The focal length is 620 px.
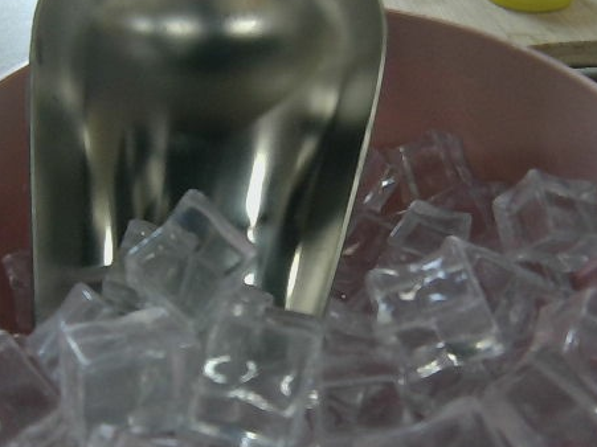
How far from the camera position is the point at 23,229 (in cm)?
19.3

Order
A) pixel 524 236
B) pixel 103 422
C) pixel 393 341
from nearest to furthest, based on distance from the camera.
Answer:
1. pixel 103 422
2. pixel 393 341
3. pixel 524 236

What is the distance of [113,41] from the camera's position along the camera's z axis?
0.545ft

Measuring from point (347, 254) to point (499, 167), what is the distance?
6.4 cm

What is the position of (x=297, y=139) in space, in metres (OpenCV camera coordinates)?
(0.000, -0.024, 0.176)

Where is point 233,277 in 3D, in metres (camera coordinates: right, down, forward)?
(-0.018, 0.015, 0.170)

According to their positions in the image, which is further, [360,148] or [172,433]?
[360,148]

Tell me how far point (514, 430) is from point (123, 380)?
8.7cm

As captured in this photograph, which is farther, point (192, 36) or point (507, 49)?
point (507, 49)

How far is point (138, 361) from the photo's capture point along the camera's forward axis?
14.2 cm

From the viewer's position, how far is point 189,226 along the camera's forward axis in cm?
17.4

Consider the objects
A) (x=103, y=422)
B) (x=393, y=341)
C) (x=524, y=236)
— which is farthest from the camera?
(x=524, y=236)

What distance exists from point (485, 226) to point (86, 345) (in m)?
0.132

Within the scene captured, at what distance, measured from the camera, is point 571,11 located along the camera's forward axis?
416mm

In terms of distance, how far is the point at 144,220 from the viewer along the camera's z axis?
17.8 cm

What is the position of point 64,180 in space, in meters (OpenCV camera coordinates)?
(-0.067, -0.012, 0.172)

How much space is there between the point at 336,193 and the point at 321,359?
46mm

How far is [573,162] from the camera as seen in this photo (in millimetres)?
198

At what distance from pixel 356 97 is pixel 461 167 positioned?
0.069 meters

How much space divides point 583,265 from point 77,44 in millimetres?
154

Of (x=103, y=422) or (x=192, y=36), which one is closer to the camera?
(x=103, y=422)

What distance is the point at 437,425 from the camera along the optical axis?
14.0 cm

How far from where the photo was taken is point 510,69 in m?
0.211
